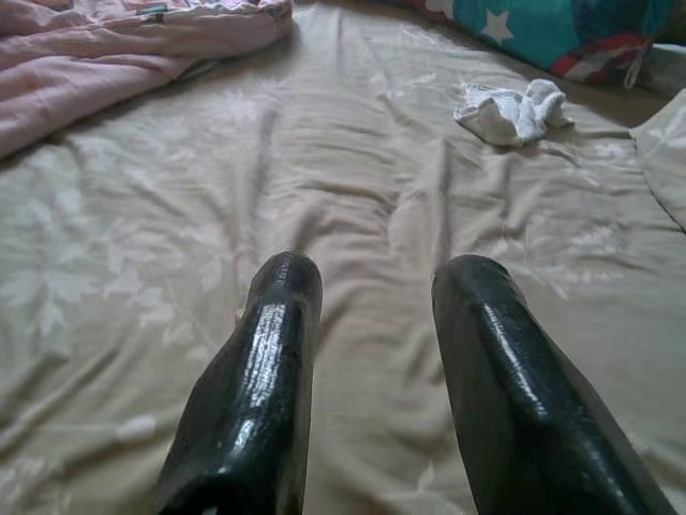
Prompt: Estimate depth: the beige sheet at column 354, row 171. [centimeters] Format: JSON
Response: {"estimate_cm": 50.0}

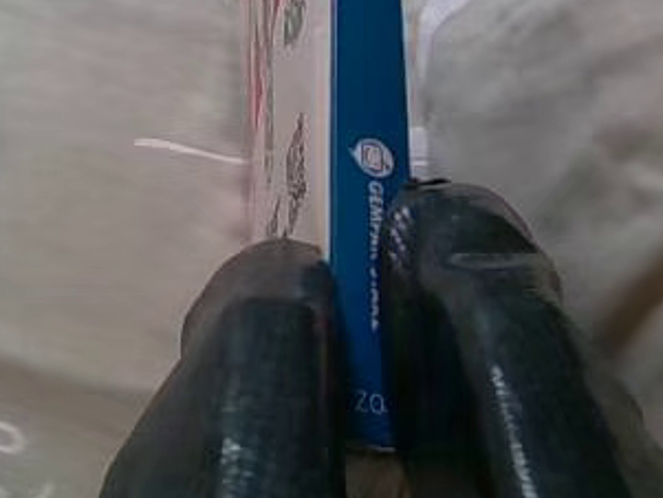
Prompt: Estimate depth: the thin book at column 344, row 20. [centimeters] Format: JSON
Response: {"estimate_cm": 11.2}

